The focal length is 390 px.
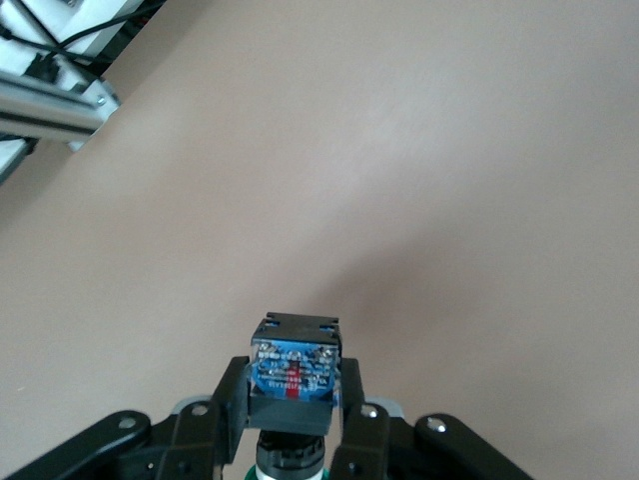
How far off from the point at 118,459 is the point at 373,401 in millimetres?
76

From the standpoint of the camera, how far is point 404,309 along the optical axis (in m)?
0.416

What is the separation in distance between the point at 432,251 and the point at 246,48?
0.942 ft

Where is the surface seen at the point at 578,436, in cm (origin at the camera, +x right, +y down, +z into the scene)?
(27.4, 20.8, 40.9)

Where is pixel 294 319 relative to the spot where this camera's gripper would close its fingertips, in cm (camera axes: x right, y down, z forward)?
(-0.1, -2.6, 0.4)

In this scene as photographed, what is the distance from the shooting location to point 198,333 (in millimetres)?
453

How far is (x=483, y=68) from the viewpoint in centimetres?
37.1

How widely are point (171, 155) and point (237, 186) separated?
8.3 cm

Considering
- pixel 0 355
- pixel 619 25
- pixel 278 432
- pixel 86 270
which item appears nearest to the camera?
pixel 278 432

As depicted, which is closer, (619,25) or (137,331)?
(619,25)

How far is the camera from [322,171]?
1.335ft

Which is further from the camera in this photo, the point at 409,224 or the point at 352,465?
the point at 409,224

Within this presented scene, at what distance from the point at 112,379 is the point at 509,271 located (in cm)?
48.2

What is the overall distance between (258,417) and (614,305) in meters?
0.400

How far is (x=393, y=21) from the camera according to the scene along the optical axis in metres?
0.377

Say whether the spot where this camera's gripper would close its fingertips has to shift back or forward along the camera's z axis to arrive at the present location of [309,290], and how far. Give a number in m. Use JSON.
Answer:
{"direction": "forward", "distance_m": 0.264}

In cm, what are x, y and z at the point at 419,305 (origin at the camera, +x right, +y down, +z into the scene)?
(10.5, 6.8, 41.3)

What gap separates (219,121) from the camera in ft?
1.360

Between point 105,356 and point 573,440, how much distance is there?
546 mm

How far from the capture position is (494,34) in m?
0.366

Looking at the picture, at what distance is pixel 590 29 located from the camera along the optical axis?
0.354 metres

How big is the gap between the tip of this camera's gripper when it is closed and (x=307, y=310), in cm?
26.8

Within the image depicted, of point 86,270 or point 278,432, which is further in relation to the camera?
point 86,270

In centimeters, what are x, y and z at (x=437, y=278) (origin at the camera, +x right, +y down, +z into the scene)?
(12.2, 3.9, 40.6)

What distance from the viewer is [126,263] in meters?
0.452

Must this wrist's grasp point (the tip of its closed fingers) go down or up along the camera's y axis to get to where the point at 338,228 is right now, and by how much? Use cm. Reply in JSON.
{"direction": "up", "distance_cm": 7.4}

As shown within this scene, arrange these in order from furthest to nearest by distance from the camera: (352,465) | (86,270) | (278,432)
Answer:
(86,270) > (278,432) > (352,465)
